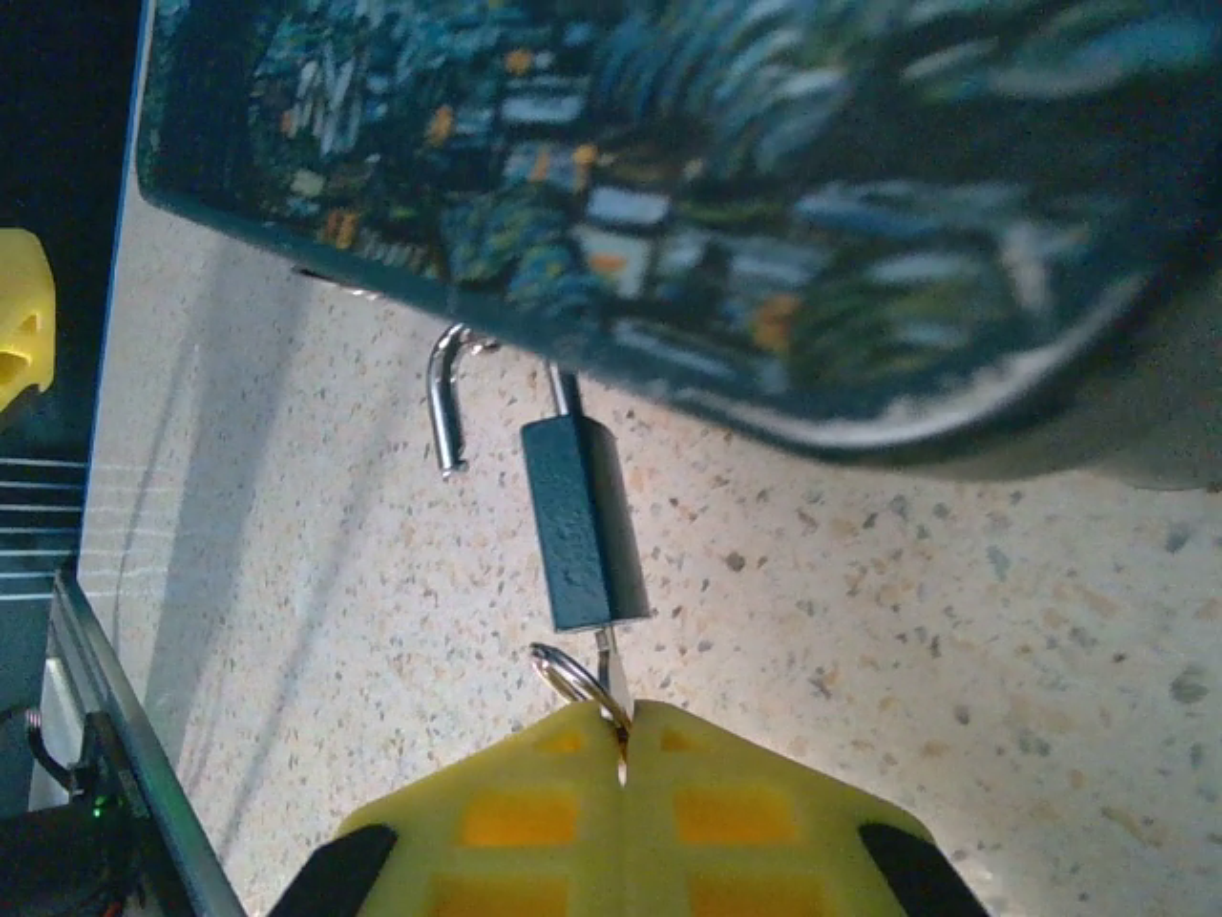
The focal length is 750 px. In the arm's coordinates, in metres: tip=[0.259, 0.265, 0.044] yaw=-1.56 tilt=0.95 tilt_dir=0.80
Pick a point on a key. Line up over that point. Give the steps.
Key: pixel (608, 661)
Where the gripper would land: (786, 707)
Error right in the picture ≈ 0.000 m
Error up in the picture ≈ 0.011 m
Picture right, in the arm's axes = (cos(yaw), sin(yaw)) = (cos(-1.56), sin(-1.56)) = (0.011, -1.000)
Picture up, in the arm's axes = (-sin(yaw), cos(yaw)) = (1.000, 0.011)
Move = error right × picture right + error up × picture up = 0.000 × (0.011, -1.000) + 0.011 × (1.000, 0.011) = (0.011, 0.000) m
Goal = tip + move = (0.259, 0.265) + (0.011, 0.000) = (0.270, 0.265) m
Length of the move = √(0.011² + 0.000²) = 0.011 m
Already lined up (within 0.02 m)? 0.011 < 0.02, so yes
